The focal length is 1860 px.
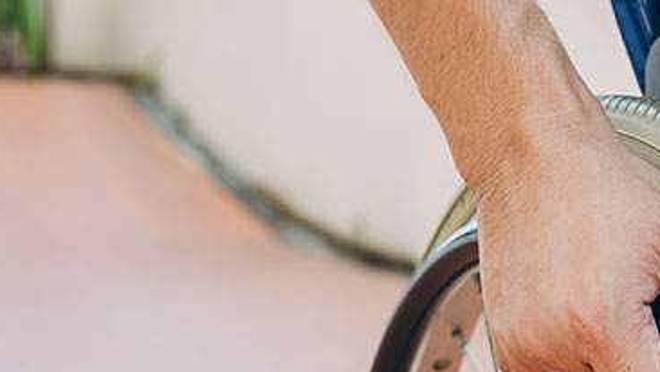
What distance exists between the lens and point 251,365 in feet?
12.6

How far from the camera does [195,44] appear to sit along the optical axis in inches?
280

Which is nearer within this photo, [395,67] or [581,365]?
[581,365]

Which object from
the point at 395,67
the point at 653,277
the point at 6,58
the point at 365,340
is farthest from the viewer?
the point at 6,58

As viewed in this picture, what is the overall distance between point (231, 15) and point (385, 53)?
1.39 meters

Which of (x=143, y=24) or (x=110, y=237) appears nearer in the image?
(x=110, y=237)

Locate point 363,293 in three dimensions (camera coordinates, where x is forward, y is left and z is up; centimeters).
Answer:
(489, -9, -28)

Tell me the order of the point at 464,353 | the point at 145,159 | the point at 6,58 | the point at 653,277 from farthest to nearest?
the point at 6,58 → the point at 145,159 → the point at 464,353 → the point at 653,277

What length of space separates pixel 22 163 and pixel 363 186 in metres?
1.57

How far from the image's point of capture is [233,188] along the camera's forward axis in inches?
256

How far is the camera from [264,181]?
6.39 metres

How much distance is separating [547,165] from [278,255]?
486 centimetres

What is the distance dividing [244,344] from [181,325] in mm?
306

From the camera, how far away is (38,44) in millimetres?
8777

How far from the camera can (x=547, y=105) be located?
0.75m

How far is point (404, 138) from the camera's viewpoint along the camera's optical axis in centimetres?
531

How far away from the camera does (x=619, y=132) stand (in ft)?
2.82

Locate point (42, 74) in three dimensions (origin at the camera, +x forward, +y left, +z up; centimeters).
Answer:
(877, 135, 52)

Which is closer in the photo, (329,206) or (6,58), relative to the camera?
(329,206)

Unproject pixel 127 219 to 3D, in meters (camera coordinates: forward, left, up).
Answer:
(6.06, 0.66, -0.11)

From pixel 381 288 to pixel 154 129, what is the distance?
94.3 inches

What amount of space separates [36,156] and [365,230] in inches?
64.7

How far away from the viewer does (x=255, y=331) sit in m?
4.27
